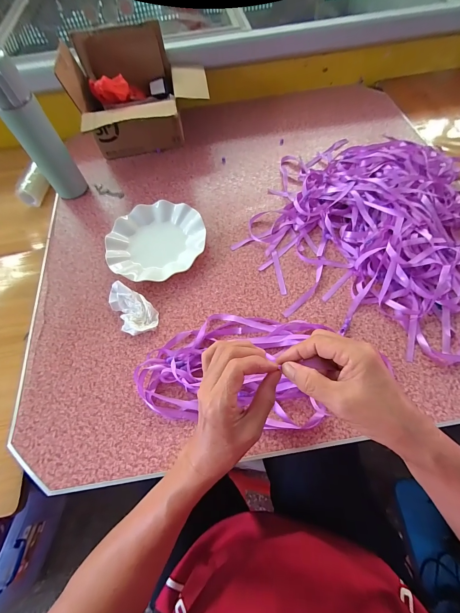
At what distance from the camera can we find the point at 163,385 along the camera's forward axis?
0.41 m

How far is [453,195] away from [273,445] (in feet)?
1.83

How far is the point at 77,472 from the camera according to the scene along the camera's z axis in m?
0.36

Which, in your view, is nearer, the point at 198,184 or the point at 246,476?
the point at 198,184

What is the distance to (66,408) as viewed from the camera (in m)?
0.40

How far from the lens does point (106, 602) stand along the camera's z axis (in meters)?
0.26

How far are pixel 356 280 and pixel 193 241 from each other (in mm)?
295

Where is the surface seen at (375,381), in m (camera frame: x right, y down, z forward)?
(0.124, 0.064, 0.233)

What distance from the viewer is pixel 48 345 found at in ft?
1.46

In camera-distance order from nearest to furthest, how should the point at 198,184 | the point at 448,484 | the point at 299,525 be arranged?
1. the point at 448,484
2. the point at 299,525
3. the point at 198,184

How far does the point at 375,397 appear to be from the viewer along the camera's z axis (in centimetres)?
23.0

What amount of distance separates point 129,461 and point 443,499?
1.163 ft

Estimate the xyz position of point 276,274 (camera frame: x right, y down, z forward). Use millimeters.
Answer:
(82, -57, 483)

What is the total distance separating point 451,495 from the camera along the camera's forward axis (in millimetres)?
243

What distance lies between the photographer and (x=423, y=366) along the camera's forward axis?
15.57 inches

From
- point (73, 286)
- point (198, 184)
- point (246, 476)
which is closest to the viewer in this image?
point (73, 286)

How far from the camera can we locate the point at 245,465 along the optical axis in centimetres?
100.3

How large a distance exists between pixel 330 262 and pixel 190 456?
0.38 meters

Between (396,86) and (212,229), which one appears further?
(396,86)

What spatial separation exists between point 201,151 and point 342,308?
490mm

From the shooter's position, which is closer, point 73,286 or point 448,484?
point 448,484

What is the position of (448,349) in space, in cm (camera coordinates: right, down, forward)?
(32.2, 6.3, 40.2)

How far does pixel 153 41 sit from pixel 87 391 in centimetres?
71.7
